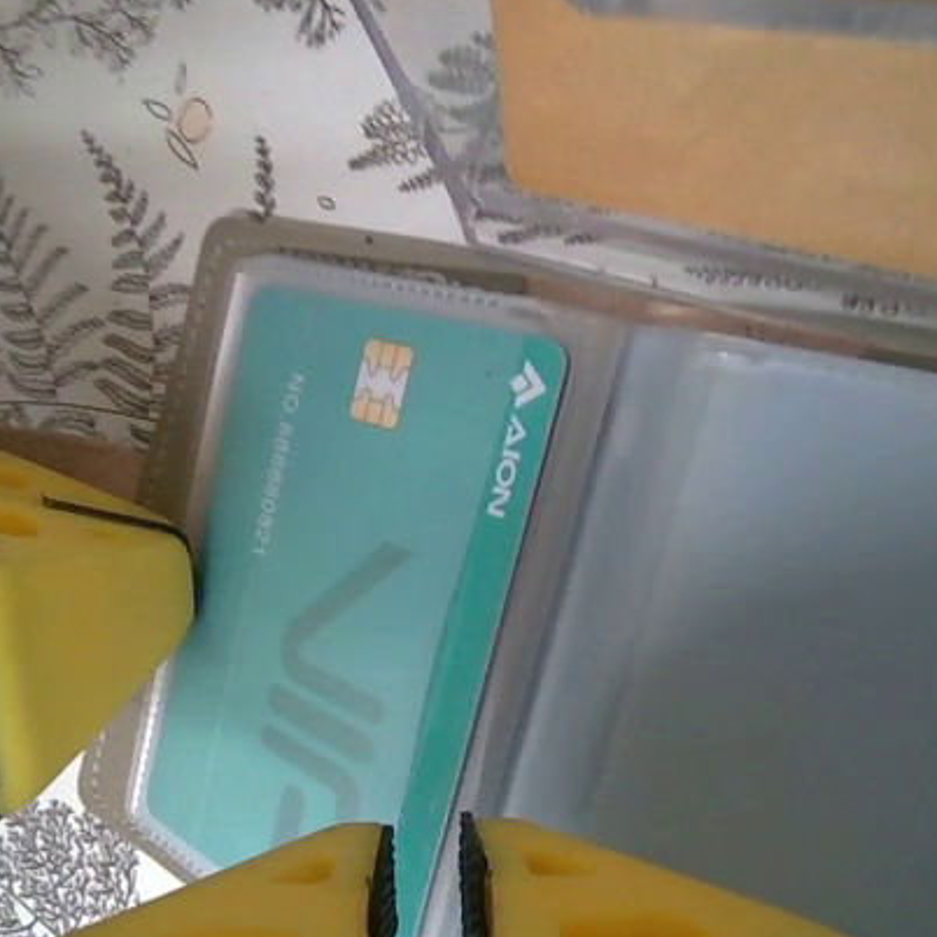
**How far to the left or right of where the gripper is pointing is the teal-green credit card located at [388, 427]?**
Left by 0.5 cm.

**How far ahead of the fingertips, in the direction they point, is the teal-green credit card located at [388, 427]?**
~4.4 cm.

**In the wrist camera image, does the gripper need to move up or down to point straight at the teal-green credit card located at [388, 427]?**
Up.

